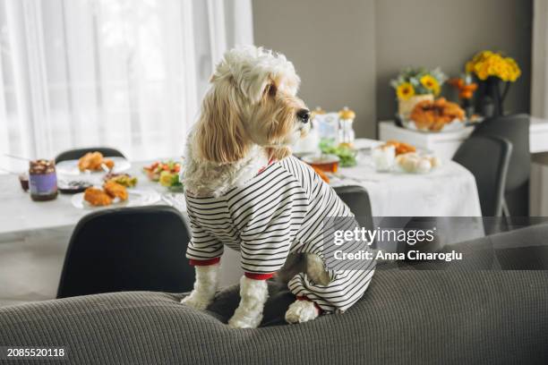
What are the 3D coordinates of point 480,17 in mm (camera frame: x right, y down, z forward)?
(1413, -1131, 4434)

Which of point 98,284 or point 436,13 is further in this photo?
point 436,13

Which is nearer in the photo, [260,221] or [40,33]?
[260,221]

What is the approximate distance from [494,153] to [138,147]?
6.70 ft

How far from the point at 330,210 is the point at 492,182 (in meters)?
1.75

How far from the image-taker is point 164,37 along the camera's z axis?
377cm

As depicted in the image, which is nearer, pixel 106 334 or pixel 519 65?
pixel 106 334

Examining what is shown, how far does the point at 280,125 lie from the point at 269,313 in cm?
42

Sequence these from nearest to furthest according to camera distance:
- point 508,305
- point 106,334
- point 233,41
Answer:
point 106,334
point 508,305
point 233,41

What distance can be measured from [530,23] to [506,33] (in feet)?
0.65

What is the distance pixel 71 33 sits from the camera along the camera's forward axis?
359 centimetres

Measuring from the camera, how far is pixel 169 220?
6.23ft

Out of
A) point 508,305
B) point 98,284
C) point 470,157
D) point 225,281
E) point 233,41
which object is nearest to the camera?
point 508,305

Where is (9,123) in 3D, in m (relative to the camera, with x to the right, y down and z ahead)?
(-1.47, -0.33, 3.59)

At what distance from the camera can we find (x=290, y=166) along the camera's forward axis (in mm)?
1386

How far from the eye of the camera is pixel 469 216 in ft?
8.59

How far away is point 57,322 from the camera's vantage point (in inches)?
45.9

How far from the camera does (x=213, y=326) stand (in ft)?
4.10

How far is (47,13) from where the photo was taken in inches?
139

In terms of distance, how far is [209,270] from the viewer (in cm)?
145

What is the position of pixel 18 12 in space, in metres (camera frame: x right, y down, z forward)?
(-1.36, -0.90, 3.44)

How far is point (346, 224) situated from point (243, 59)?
43 cm

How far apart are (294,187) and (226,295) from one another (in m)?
0.33
